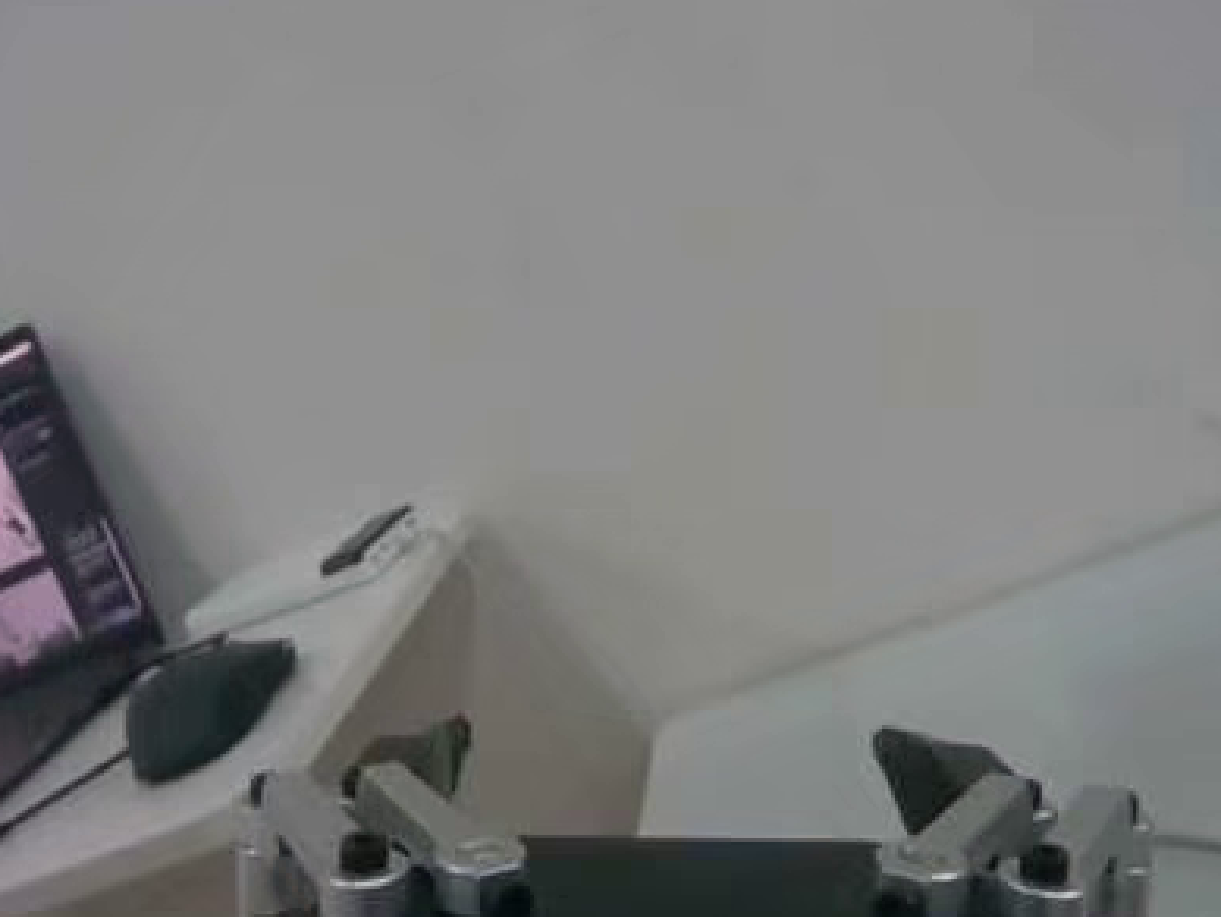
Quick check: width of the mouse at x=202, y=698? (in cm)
About 8.8cm across.
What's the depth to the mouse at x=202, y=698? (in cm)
About 49.1cm from the camera.
